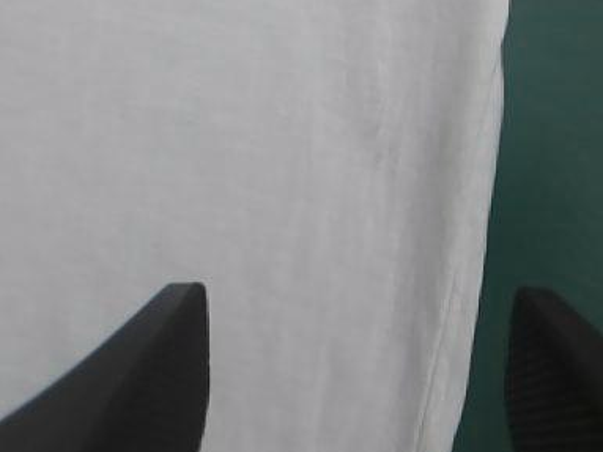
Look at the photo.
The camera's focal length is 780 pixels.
Distance from the fingertips to the T-shirt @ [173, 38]: 173mm.
